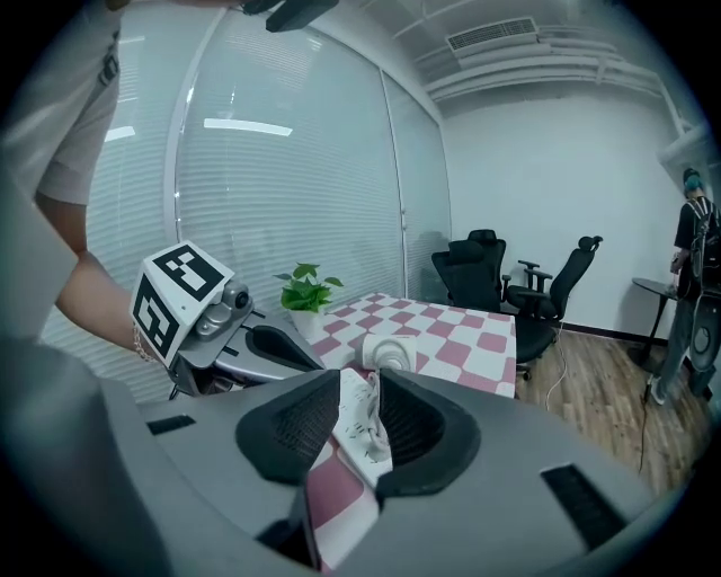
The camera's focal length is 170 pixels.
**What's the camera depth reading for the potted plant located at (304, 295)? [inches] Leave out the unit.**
18.1

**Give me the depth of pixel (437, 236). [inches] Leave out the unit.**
61.4

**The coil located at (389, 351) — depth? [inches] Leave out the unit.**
11.0

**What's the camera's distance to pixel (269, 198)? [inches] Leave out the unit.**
20.2

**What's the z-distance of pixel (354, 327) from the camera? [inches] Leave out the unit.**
19.7

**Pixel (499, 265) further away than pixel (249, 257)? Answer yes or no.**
Yes

